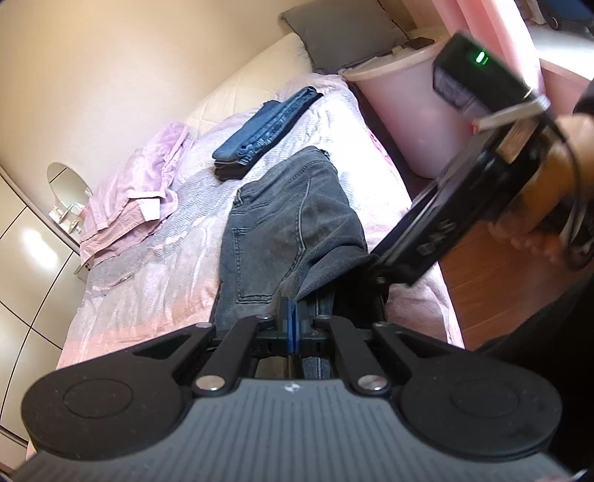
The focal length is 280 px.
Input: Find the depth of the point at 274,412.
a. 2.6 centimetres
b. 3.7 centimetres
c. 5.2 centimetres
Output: c
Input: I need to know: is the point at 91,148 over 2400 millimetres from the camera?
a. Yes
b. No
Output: b
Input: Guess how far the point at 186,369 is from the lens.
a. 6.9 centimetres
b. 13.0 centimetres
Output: a
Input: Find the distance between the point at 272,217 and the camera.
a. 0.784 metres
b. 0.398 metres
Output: b
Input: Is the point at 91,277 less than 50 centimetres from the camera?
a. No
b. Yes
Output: a
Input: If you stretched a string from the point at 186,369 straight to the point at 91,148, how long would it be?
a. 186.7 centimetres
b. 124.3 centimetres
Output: a
